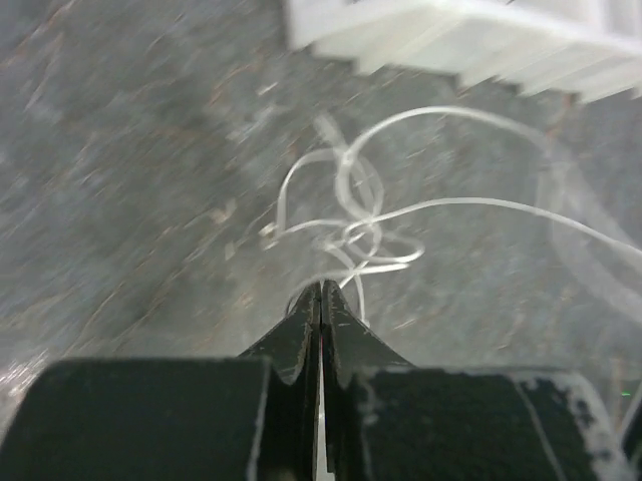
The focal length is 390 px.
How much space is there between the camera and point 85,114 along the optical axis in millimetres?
169

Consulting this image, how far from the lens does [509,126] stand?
0.313 metres

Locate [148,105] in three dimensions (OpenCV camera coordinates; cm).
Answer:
(-8.3, -6.3, 18.1)

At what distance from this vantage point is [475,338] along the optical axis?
279 mm

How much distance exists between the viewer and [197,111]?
192 millimetres

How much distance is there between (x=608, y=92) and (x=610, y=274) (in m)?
0.169

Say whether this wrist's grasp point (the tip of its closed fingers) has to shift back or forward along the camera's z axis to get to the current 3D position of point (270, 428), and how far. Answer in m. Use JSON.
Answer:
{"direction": "back", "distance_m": 0.111}

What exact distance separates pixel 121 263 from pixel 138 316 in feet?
0.081

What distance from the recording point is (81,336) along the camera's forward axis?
0.163m

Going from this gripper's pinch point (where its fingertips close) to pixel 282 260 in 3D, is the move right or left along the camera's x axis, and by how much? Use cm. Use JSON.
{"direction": "left", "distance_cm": 2.2}

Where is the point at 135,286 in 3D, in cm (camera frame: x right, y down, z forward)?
(-8.5, 2.0, 17.4)

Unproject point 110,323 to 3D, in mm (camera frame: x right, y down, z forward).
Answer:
(-94, 35, 169)

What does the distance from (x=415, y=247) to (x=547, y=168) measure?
0.548ft

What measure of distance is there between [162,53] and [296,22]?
0.066 m

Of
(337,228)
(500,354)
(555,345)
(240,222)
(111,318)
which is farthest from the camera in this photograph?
(555,345)

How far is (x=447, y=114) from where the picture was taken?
0.279m

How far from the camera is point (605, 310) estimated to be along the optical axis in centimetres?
36.9

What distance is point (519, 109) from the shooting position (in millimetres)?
321

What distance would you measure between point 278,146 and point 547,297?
0.840ft

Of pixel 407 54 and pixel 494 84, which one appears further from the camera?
pixel 494 84

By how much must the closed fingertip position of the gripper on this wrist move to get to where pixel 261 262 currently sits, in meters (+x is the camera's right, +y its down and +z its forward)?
(-0.032, -0.009, 0.055)

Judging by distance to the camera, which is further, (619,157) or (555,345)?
(619,157)

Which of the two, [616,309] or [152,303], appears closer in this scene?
[152,303]

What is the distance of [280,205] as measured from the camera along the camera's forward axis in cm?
21.1

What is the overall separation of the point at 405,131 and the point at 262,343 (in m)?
0.205

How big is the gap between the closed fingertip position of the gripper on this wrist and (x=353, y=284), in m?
0.084

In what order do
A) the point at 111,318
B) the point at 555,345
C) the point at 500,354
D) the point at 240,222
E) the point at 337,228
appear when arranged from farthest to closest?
the point at 555,345
the point at 500,354
the point at 337,228
the point at 240,222
the point at 111,318
